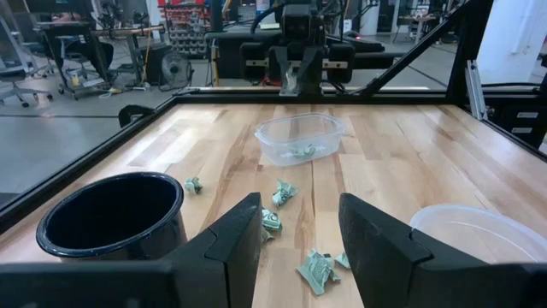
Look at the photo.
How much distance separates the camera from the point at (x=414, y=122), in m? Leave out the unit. 0.624
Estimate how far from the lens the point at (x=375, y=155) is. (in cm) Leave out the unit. 49.8
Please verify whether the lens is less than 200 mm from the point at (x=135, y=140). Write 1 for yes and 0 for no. 0
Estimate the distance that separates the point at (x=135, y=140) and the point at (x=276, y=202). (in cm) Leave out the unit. 36.3
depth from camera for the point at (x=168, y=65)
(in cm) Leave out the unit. 354.5
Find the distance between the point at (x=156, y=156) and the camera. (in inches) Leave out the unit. 20.2
